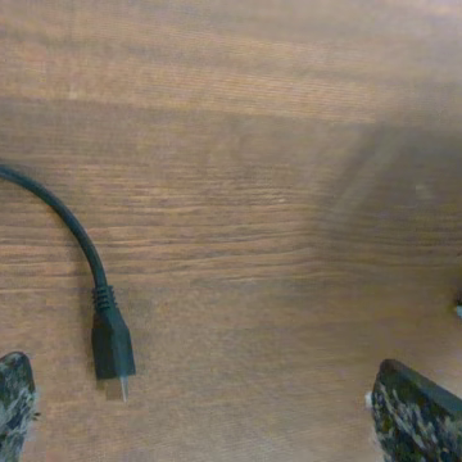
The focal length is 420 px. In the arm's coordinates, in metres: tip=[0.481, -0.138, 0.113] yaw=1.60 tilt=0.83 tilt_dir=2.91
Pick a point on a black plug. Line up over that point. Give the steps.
Black plug: pixel (114, 366)
Spot straight below the gripper: (142, 377)
Offset right in the image ≈ -0.014 m
Offset up in the image ≈ 0.005 m
Image right, in the arm's axes = (cos(yaw), sin(yaw)) = (cos(1.60), sin(1.60)) = (-0.029, 1.000)
Image up, in the arm's axes = (-sin(yaw), cos(yaw)) = (-1.000, -0.029)
Move = offset right × image right + offset up × image up = -0.014 × (-0.029, 1.000) + 0.005 × (-1.000, -0.029) = (-0.005, -0.014) m
Target = tip + move = (0.481, -0.138) + (-0.005, -0.014) = (0.476, -0.152) m
Distance to move = √((-0.005)² + (-0.014)²) = 0.015 m
Already lined up (within 0.02 m)? 0.015 < 0.02, so yes
